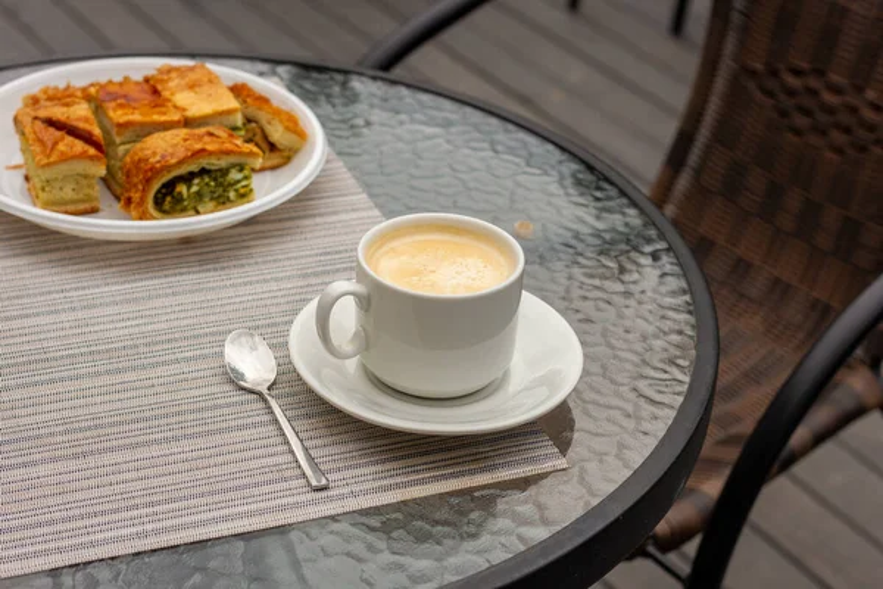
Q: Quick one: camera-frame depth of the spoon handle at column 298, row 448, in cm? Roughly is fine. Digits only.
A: 82
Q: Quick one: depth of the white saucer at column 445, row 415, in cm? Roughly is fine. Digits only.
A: 83
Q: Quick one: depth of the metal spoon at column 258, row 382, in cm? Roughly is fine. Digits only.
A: 86
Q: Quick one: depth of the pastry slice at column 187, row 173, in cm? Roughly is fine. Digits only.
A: 99
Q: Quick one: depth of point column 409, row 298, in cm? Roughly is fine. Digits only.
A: 81
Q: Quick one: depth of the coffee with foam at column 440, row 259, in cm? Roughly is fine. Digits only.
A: 86
